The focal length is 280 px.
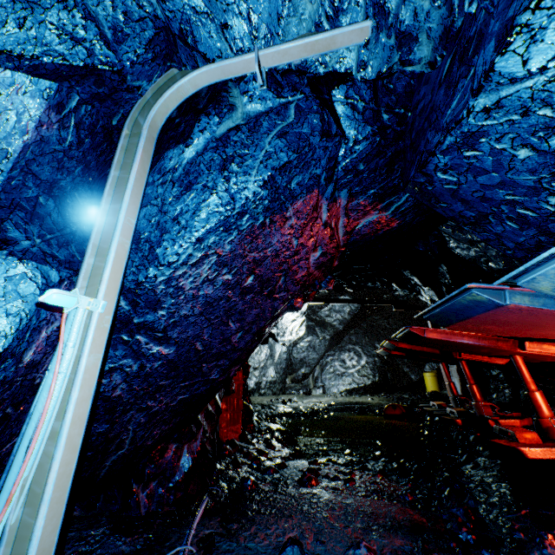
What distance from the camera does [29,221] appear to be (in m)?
1.83

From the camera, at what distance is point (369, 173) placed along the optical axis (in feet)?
8.34

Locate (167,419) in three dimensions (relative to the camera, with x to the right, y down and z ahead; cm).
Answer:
(-119, 154, 301)

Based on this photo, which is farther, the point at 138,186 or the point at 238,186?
the point at 238,186

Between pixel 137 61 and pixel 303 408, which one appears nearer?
pixel 137 61

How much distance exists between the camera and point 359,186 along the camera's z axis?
8.60 feet

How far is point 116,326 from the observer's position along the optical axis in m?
2.21

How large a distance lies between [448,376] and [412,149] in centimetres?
1013

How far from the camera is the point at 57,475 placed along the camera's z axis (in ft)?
4.27

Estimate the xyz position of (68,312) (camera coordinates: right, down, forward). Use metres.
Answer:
(-1.16, 0.19, 1.54)

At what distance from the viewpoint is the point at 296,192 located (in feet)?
7.32

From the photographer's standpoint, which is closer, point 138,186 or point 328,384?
point 138,186

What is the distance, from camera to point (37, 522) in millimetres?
1235

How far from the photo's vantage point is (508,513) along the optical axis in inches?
114

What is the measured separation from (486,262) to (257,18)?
3899mm

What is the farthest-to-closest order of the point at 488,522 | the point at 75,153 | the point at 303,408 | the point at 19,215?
the point at 303,408, the point at 488,522, the point at 75,153, the point at 19,215

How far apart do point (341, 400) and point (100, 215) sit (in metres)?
14.0

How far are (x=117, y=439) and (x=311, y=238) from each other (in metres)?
2.72

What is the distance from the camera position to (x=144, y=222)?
2.02 m

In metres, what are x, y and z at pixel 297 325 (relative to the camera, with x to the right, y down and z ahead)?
(0.95, 2.24, 12.91)

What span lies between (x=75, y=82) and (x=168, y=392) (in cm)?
260

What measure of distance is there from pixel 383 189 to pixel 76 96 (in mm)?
2527

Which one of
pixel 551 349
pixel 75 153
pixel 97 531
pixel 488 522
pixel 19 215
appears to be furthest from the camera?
pixel 551 349
